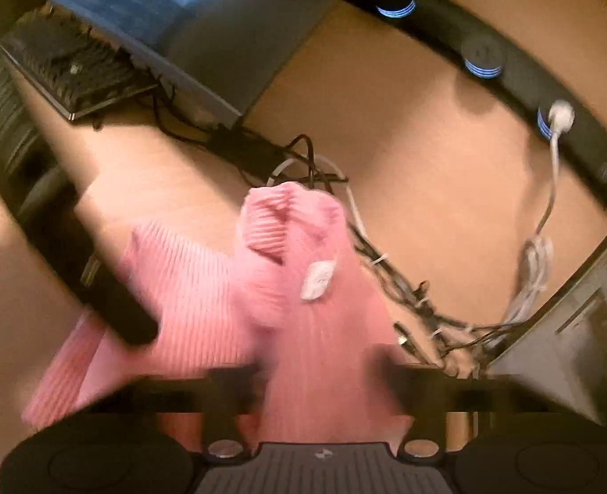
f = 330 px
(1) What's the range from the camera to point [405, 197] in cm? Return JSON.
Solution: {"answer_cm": 43.9}
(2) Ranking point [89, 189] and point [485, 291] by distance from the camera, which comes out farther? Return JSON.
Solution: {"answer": "point [485, 291]"}
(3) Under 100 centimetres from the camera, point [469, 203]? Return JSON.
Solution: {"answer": true}
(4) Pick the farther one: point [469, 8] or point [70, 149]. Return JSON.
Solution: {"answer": "point [469, 8]"}
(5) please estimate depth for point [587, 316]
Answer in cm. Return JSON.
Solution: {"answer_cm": 26.6}
